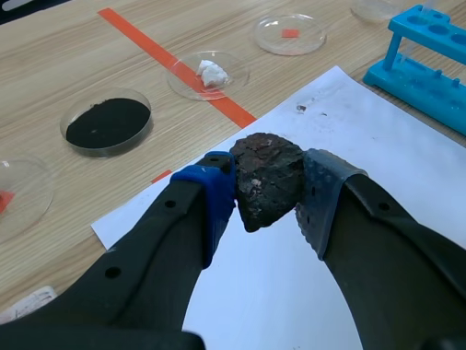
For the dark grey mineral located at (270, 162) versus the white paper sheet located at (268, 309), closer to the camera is the dark grey mineral.
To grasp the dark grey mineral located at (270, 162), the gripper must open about 1in.
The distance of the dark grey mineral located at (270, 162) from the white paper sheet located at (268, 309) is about 5in.
